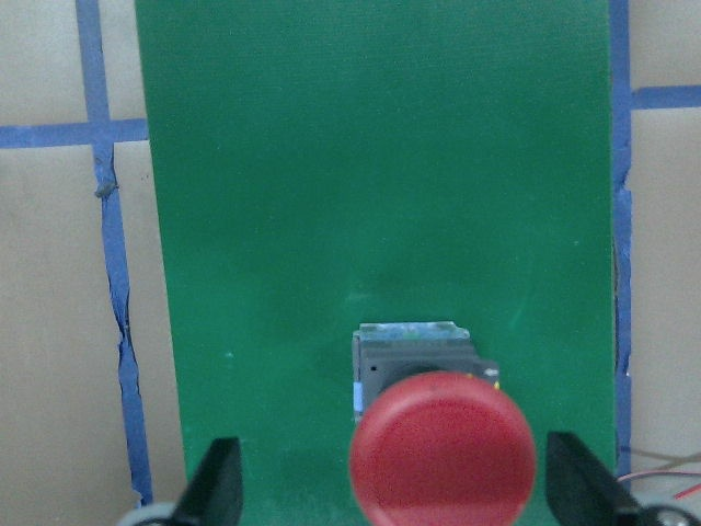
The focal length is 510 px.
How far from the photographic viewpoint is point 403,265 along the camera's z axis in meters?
0.168

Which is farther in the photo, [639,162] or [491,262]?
[639,162]

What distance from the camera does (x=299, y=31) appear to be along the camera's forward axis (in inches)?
6.28

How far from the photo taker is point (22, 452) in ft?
0.821

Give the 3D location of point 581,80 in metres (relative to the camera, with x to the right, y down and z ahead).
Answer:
(0.073, -0.058, 0.162)

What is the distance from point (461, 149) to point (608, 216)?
53 millimetres

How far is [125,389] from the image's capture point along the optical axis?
24.7 centimetres

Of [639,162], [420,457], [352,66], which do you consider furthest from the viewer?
[639,162]

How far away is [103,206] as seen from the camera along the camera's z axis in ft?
0.778

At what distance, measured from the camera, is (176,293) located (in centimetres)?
16.8

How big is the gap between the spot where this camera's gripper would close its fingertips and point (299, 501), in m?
0.042

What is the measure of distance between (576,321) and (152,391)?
0.193 meters

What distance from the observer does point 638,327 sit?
244mm

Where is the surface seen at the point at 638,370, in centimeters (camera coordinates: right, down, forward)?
(13.8, 5.2, 24.7)

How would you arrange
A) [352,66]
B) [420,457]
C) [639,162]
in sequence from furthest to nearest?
[639,162] > [352,66] > [420,457]

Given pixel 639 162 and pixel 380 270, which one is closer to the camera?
pixel 380 270

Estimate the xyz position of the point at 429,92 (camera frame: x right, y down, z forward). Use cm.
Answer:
(2.5, -5.4, 16.2)

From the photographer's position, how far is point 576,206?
0.545 ft

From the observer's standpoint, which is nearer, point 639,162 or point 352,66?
point 352,66

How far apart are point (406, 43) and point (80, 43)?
15.9cm

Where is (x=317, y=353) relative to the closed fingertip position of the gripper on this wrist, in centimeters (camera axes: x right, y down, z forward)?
(-2.4, -2.7, 1.1)

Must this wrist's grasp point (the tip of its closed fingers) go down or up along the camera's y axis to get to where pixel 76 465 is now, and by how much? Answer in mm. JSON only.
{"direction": "down", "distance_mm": 42}

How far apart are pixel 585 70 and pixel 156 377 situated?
0.729 feet

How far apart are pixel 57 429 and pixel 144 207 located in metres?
0.118

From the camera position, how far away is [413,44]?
0.527 ft

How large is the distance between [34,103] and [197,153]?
0.125 m

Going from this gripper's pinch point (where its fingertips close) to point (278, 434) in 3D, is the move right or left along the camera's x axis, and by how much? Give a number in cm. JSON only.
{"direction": "left", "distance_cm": 3.7}
